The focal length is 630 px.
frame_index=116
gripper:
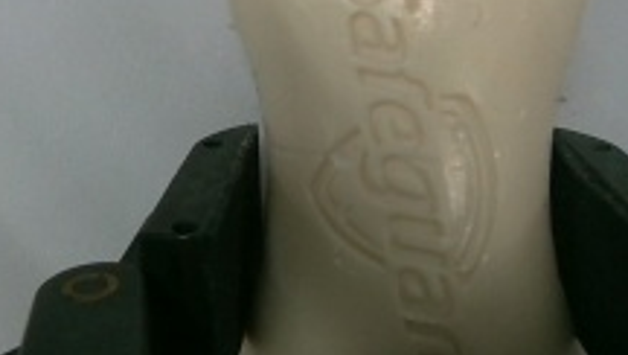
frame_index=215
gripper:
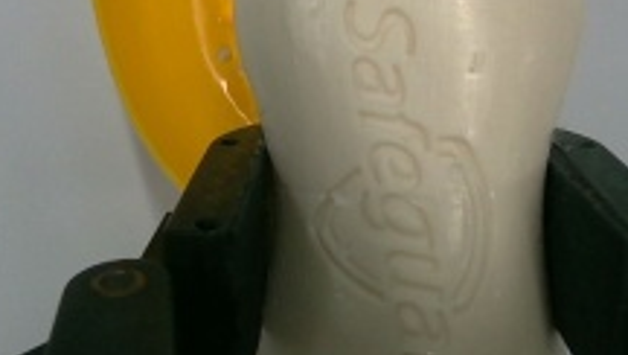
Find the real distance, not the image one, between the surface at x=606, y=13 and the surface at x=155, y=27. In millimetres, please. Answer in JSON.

{"estimate_mm": 139}

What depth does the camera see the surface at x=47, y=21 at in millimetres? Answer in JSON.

{"estimate_mm": 187}

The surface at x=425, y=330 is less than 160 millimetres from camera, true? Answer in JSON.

{"estimate": true}

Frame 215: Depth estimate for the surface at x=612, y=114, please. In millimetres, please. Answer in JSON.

{"estimate_mm": 191}

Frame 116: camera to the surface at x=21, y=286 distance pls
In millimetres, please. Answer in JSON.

{"estimate_mm": 114}

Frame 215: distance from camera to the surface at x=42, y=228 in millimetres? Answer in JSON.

{"estimate_mm": 184}

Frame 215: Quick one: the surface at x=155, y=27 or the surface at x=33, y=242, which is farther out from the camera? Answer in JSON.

{"estimate": "surface at x=33, y=242"}

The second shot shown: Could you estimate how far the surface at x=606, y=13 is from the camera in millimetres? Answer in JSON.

{"estimate_mm": 193}

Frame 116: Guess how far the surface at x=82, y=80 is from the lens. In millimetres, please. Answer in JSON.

{"estimate_mm": 111}

